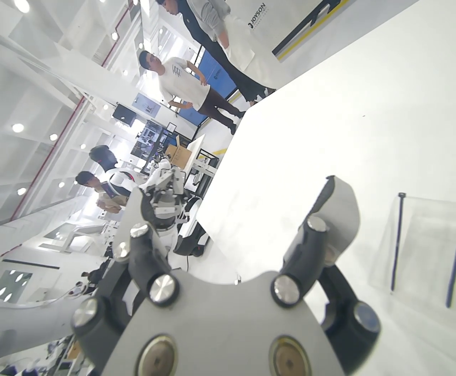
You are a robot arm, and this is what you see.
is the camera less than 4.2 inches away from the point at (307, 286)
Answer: Yep.
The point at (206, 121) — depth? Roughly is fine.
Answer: 180 inches.
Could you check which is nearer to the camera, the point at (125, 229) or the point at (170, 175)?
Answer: The point at (125, 229).
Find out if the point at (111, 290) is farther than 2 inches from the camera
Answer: Yep.
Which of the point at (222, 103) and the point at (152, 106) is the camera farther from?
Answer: The point at (152, 106).
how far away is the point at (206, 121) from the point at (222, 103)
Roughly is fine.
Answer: 95 inches.
